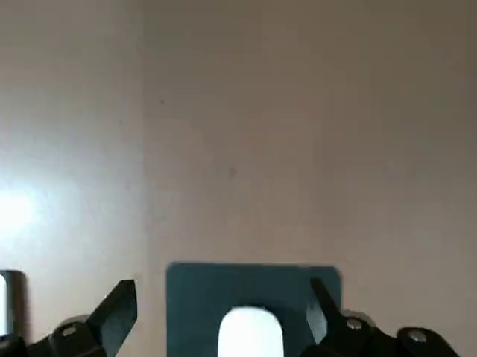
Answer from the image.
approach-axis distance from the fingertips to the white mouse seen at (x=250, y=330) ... 84 mm
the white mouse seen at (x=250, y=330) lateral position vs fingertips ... right by 18 mm
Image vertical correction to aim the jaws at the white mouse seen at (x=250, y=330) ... down
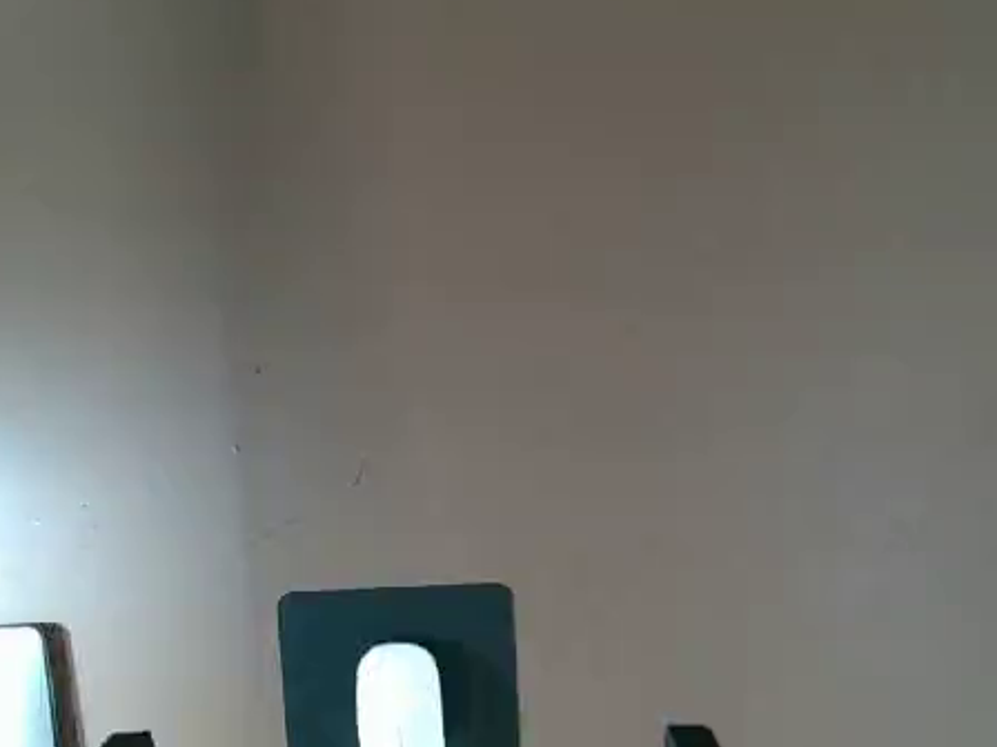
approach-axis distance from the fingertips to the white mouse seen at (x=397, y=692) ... 405 mm
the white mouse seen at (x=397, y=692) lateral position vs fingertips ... left by 39 mm
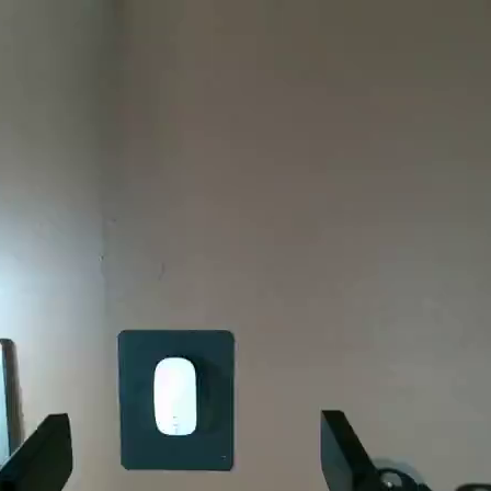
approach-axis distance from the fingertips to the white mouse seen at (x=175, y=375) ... 409 mm
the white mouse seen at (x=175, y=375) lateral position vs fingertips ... left by 57 mm
